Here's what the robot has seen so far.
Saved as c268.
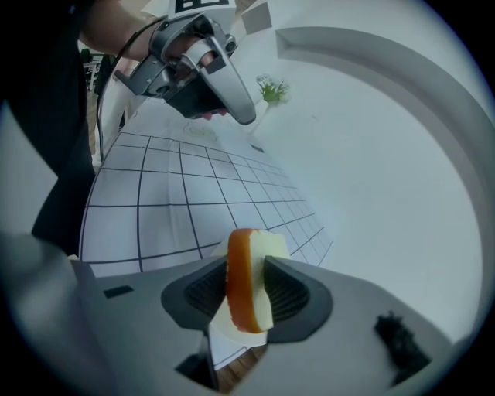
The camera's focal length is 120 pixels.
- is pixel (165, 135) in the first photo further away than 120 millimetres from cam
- yep
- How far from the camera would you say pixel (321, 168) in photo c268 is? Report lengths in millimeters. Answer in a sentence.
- Pixel (321, 168) in photo c268 has a depth from the camera of 420 millimetres.
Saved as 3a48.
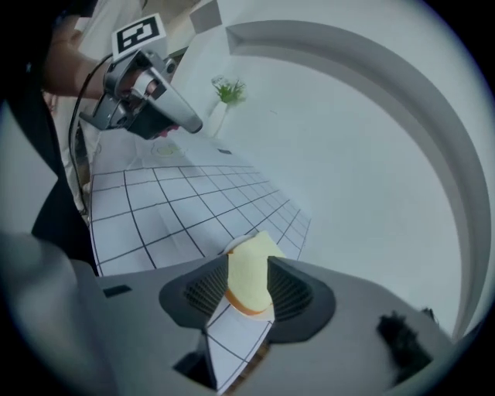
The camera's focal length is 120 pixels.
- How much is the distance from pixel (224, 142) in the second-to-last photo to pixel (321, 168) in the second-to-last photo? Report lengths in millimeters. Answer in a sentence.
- The Euclidean distance from pixel (224, 142) in the second-to-last photo to pixel (321, 168) in the second-to-last photo measures 390 millimetres.
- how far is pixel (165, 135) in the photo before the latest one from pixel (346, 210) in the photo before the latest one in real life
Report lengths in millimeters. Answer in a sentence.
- In the real scene, pixel (346, 210) in the photo before the latest one and pixel (165, 135) in the photo before the latest one are separated by 613 millimetres, point to point.
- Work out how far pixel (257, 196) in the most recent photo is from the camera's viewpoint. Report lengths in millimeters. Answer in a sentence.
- The distance between the lens and pixel (257, 196) in the most recent photo is 399 millimetres.
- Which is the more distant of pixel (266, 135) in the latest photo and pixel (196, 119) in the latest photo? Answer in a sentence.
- From the camera's viewpoint, the farther of pixel (266, 135) in the latest photo and pixel (196, 119) in the latest photo is pixel (266, 135) in the latest photo.
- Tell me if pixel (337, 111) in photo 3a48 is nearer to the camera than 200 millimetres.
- nope
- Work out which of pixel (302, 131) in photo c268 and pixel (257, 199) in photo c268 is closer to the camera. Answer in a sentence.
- Of pixel (302, 131) in photo c268 and pixel (257, 199) in photo c268, nearest the camera position is pixel (257, 199) in photo c268.
